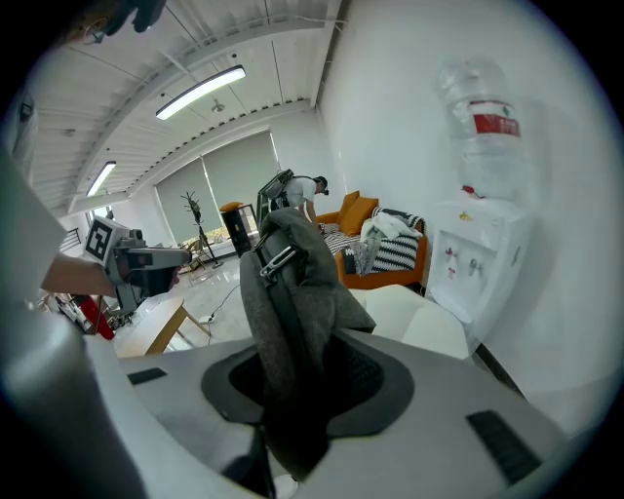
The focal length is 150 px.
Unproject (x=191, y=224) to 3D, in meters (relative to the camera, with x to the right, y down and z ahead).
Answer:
(-2.836, -0.708, 2.860)

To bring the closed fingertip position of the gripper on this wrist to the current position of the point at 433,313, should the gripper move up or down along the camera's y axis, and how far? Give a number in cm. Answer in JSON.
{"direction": "down", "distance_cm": 15.0}

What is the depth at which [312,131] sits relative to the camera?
2.35 m

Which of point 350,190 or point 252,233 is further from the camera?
point 252,233

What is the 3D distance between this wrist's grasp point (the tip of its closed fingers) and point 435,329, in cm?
52.8

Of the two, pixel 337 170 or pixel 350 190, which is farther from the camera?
pixel 337 170

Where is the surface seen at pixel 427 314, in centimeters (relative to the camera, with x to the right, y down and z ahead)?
(40.5, 21.0, 42.1)

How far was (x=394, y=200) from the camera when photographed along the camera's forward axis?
114.4 centimetres

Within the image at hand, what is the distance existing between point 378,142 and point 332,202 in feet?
5.95

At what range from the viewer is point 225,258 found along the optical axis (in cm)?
318.0

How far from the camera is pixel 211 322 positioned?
1.29 metres

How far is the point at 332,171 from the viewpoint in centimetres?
263.7

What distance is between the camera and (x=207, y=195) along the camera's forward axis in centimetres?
275.9

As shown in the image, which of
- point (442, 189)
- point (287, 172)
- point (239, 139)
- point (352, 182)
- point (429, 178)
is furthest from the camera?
point (239, 139)

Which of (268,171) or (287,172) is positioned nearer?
(287,172)

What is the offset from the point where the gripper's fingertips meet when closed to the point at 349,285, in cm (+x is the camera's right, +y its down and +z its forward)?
(24.8, 14.5, 82.6)

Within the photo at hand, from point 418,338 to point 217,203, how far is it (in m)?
3.76

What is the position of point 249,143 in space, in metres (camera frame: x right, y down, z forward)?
(-1.294, -2.272, 2.460)

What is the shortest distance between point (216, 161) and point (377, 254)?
140.06 inches

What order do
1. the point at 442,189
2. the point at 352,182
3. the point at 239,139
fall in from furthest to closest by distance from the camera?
the point at 239,139 → the point at 352,182 → the point at 442,189

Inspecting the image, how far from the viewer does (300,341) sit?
0.08 m

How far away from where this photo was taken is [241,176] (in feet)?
8.84

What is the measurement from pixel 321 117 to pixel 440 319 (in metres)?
3.38

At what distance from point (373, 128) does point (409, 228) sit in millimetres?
987

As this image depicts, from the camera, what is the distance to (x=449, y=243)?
41.4 cm

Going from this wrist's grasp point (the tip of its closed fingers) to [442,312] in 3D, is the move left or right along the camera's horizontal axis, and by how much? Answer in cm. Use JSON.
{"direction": "right", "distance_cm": 45.3}

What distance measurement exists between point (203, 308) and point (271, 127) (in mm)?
3293
